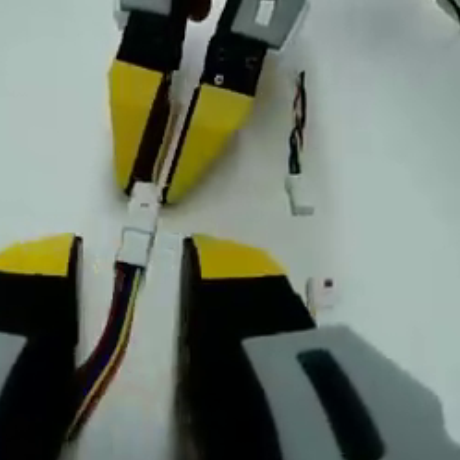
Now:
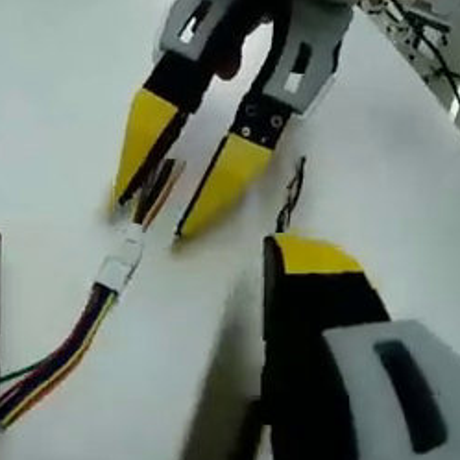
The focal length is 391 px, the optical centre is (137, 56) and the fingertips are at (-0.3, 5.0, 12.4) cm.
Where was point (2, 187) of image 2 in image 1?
out of view
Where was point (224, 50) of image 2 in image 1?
out of view
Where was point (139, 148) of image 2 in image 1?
[133, 121]
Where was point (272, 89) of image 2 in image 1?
[241, 25]
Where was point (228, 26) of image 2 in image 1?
out of view
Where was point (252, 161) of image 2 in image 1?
[232, 109]
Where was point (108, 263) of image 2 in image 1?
[125, 235]
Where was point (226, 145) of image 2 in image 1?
[198, 99]
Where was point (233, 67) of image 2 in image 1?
[204, 6]
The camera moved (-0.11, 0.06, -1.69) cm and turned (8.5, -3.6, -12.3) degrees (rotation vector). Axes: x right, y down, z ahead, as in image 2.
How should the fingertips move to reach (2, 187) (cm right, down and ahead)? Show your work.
Same point in image 1: out of view, so can't triangulate
Estimated depth ≈ 17.8 cm
Right of the camera ≈ -6.7 cm
Down from the camera ≈ 6.5 cm
Offset = (right, down, depth) − fingertips = (-6.7, 6.5, 17.8) − (-0.3, 5.0, 12.4) = (-6.4, 1.5, 5.4) cm
Between the fingers? no
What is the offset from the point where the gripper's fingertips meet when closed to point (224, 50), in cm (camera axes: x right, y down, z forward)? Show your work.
Same point in image 1: out of view, so can't triangulate
Estimated depth ≈ 19.1 cm
Right of the camera = (x − centre x) × depth / focal length = (224 − 137) × 19.1 / 391 = 4.2 cm
Down from the camera = (y − centre y) × depth / focal length = (50 − 56) × 19.1 / 391 = -0.3 cm
Offset = (right, down, depth) − fingertips = (4.2, -0.3, 19.1) − (-0.3, 5.0, 12.4) = (4.5, -5.3, 6.7) cm
Between the fingers? no
